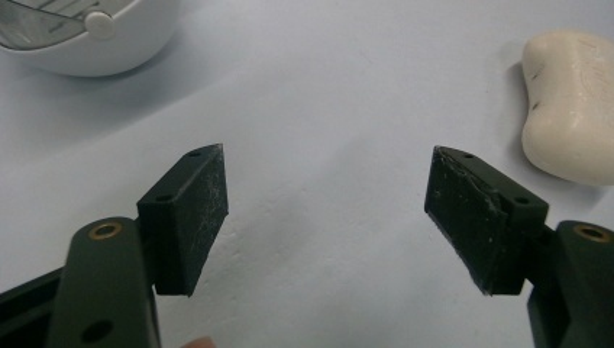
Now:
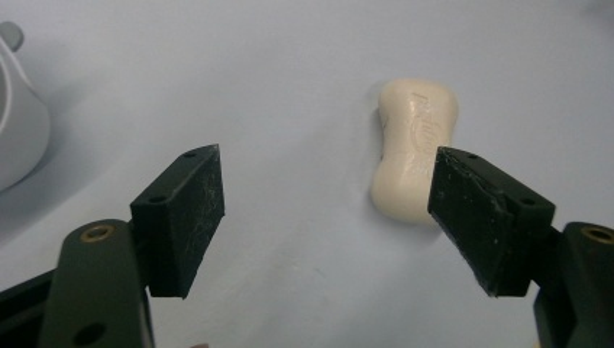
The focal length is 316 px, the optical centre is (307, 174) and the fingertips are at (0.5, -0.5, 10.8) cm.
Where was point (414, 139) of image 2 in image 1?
[585, 85]
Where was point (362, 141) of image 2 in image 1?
[499, 94]
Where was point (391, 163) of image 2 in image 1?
[555, 107]
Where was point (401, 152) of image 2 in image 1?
[569, 97]
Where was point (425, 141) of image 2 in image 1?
[599, 88]
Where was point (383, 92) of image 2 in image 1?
[533, 41]
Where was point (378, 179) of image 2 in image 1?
[535, 126]
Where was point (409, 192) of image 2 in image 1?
[583, 137]
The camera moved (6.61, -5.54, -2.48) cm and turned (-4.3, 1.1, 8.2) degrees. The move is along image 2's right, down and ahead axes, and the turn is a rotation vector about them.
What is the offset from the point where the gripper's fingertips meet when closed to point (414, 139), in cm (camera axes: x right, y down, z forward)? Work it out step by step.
In image 1: (585, 85)
Lens distortion: small
Without the rotation = (585, 85) rotated by (4.3, -1.1, -8.2) degrees = (565, 21)
Disparity in x = 565 - 414 = 151 px
Pixels from centre = 565 - 307 = 258 px
Depth = (focal length × move right - pixels from centre × move ahead) / disparity = (316 × 6.61 - 258 × (-2.48)) / 151 = (2088.76 - (-639.84)) / 151 = 2728.6 / 151 = 18.1 cm
Right of the camera = (x - centre x) × depth / focal length = (414 - 307) × 18.1 / 316 = 6.1 cm
Down from the camera = (y - centre y) × depth / focal length = (139 - 174) × 18.1 / 316 = -2.0 cm
Offset = (right, down, depth) - fingertips = (6.1, -2.0, 18.1) - (0.5, -0.5, 10.8) = (5.6, -1.5, 7.3) cm
Would the fingertips close on that exact spot? no
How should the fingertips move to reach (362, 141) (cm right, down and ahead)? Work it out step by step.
In image 1: (499, 94)
Lens distortion: small
Without the rotation = (499, 94) rotated by (4.3, -1.1, -8.2) degrees = (480, 43)
Disparity in x = 480 - 362 = 118 px
Pixels from centre = 480 - 307 = 173 px
Depth = (focal length × move right - pixels from centre × move ahead) / disparity = (316 × 6.61 - 173 × (-2.48)) / 118 = (2088.76 - (-429.04)) / 118 = 2517.8 / 118 = 21.3 cm
Right of the camera = (x - centre x) × depth / focal length = (362 - 307) × 21.3 / 316 = 3.7 cm
Down from the camera = (y - centre y) × depth / focal length = (141 - 174) × 21.3 / 316 = -2.2 cm
Offset = (right, down, depth) - fingertips = (3.7, -2.2, 21.3) - (0.5, -0.5, 10.8) = (3.2, -1.7, 10.5) cm
Would the fingertips close on that exact spot? no
